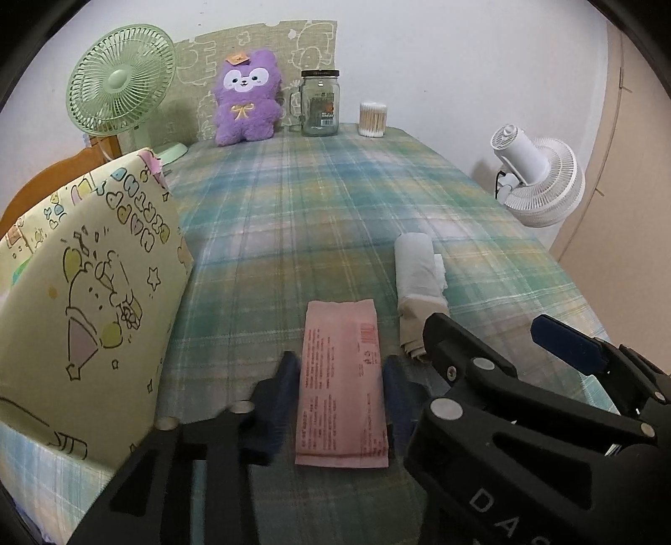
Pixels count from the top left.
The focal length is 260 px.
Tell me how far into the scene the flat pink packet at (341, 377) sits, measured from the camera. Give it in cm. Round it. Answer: 12
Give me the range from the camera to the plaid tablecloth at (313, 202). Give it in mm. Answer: 241
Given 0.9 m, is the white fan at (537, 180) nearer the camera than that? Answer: Yes.
